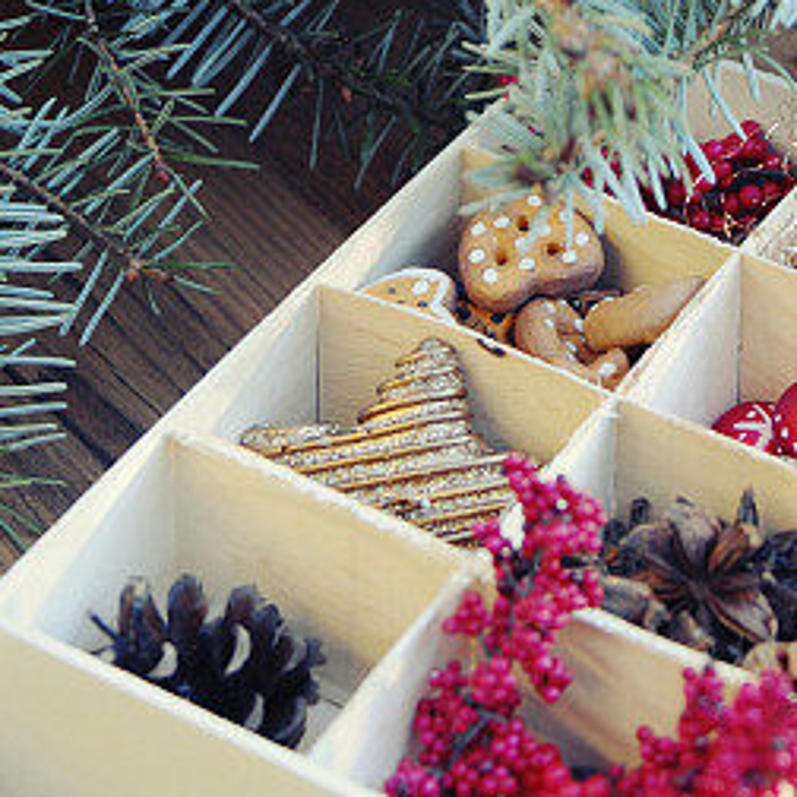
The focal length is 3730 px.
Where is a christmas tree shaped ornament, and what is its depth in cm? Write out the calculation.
Location: (403, 450)
Edge pixels: (248, 428), (501, 463)
Apparent size = sqrt((501 - 248)^2 + (463 - 428)^2) = 255 px
Real size ≈ 6.1 cm
Distance from the camera = focal length * real size / apparent size = 3730 * 6.1 / 255 = 89.2 cm
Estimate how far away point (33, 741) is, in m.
0.825
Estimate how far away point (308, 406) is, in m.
0.924
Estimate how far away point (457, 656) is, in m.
0.840
